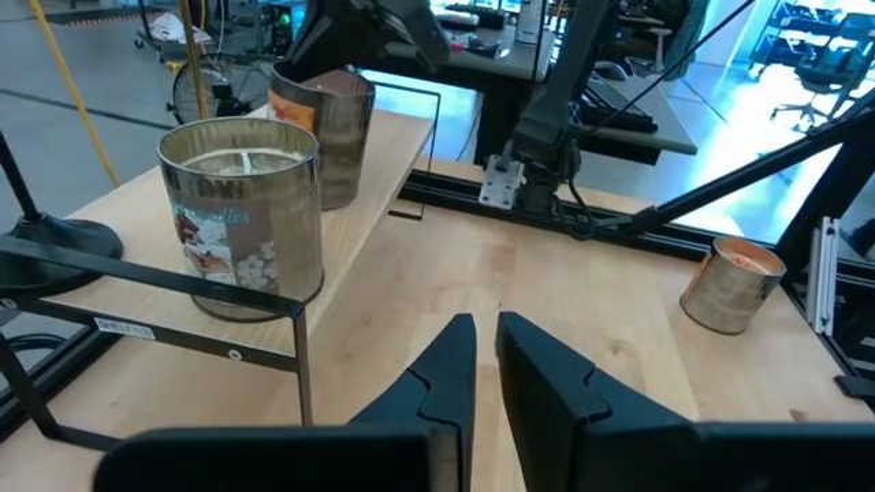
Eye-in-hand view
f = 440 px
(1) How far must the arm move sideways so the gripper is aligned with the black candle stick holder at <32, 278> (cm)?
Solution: 22.9 cm to the left
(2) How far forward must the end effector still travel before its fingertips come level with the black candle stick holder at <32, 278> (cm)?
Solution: Around 11.8 cm
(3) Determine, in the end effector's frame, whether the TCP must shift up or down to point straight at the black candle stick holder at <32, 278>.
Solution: Down
